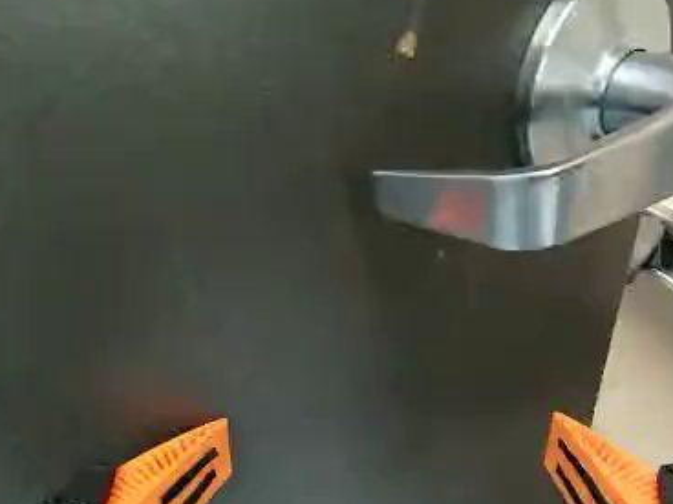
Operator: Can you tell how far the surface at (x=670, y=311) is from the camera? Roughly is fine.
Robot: Around 83 cm.
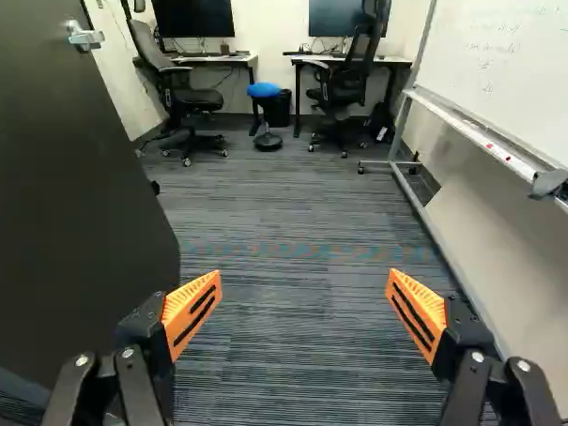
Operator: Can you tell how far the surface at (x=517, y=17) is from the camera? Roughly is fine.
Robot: Around 77 cm.
